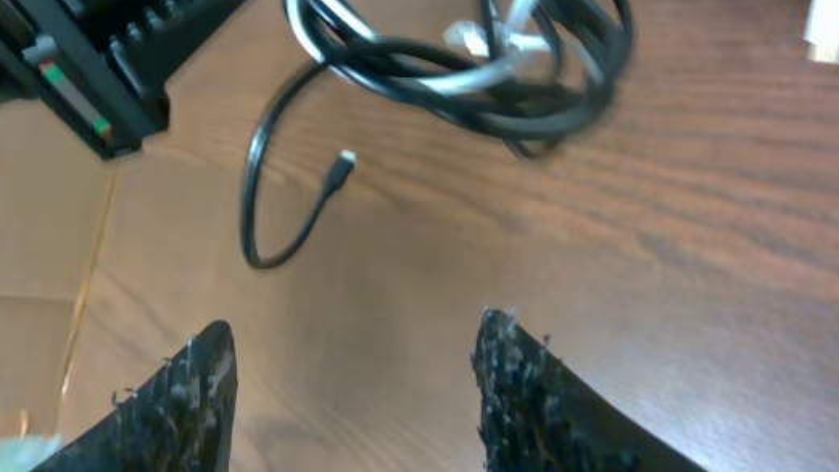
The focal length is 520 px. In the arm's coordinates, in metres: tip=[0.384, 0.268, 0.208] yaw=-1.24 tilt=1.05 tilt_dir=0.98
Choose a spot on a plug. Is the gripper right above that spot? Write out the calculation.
Plug: at (833, 26)
Spot straight below the gripper: (687, 368)
Gap right in the image: about 0.081 m
Gap up in the image: about 0.137 m
Image right, in the arm's axes = (cos(yaw), sin(yaw)) = (cos(-1.24), sin(-1.24)) = (0.325, -0.946)
Image up, in the arm's axes = (-sin(yaw), cos(yaw)) = (0.946, 0.325)
Move = gap right * image right + gap up * image up = 0.081 * (0.325, -0.946) + 0.137 * (0.946, 0.325) = (0.156, -0.032) m
Goal = tip + move = (0.384, 0.268) + (0.156, -0.032) = (0.540, 0.236) m
Length of the move = sqrt(0.156^2 + (-0.032)^2) = 0.159 m
Lined up (within 0.02 m)? 0.159 >= 0.02, so no
